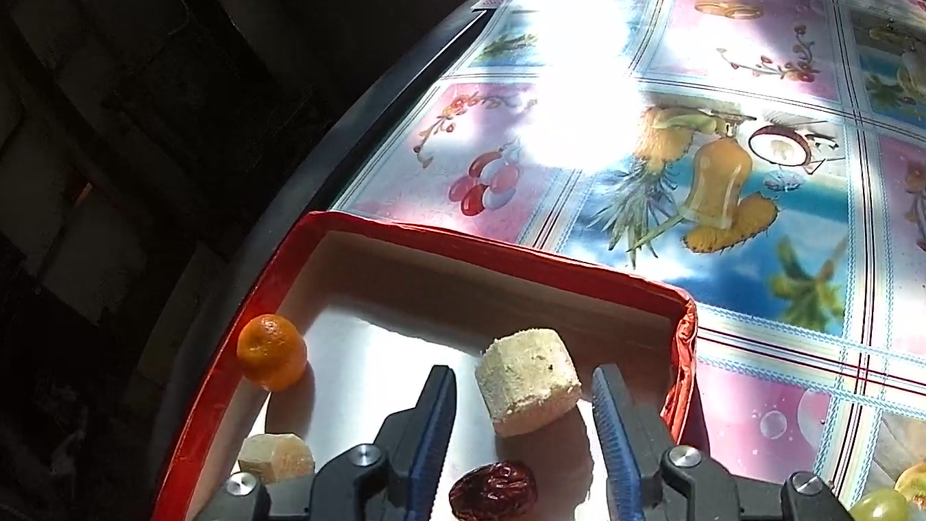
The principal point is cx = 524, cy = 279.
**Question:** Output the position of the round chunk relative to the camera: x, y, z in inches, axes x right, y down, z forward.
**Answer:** [0.1, 1.4, 4.7]

